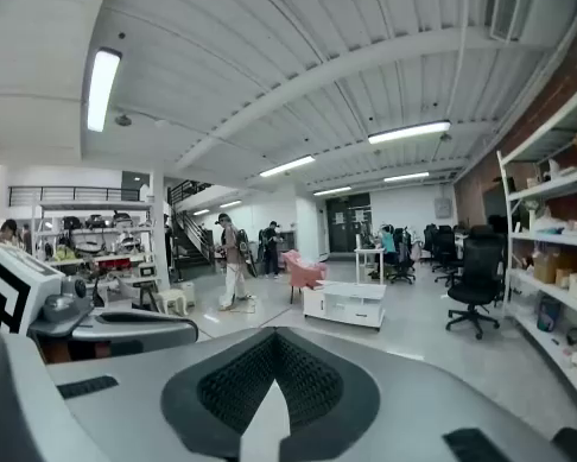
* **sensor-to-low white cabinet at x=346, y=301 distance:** 7 ft
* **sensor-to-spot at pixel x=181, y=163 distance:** 11 ft
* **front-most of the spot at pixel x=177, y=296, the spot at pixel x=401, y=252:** the spot at pixel x=177, y=296
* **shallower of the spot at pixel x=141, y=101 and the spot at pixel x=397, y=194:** the spot at pixel x=141, y=101
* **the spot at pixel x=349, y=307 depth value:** 7 ft
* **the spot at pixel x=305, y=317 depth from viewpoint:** 8 ft
